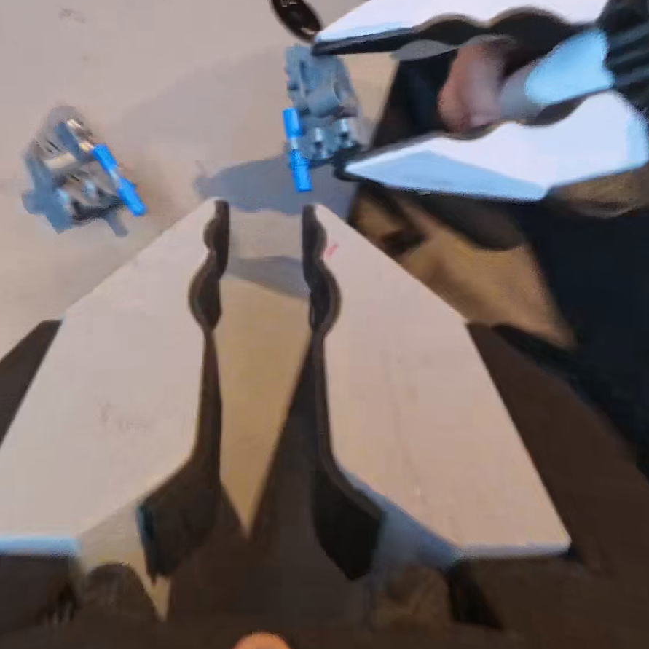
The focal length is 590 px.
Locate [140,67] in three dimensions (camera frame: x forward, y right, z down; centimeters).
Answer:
(20.5, -7.0, -9.7)

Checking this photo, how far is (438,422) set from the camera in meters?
0.081

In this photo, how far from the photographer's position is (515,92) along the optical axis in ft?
0.724

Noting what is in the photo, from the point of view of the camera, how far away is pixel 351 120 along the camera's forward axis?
0.154m

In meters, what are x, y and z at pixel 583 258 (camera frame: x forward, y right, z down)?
(0.327, 0.136, -0.037)

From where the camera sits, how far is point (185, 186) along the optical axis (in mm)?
200

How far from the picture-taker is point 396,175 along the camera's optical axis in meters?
0.167

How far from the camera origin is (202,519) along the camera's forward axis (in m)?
0.077

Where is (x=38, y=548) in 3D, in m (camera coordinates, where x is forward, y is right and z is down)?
(0.063, -0.031, 0.024)

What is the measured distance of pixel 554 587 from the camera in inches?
2.59

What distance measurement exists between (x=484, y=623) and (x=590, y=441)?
29 mm

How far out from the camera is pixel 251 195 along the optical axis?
0.220m

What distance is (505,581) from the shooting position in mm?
66
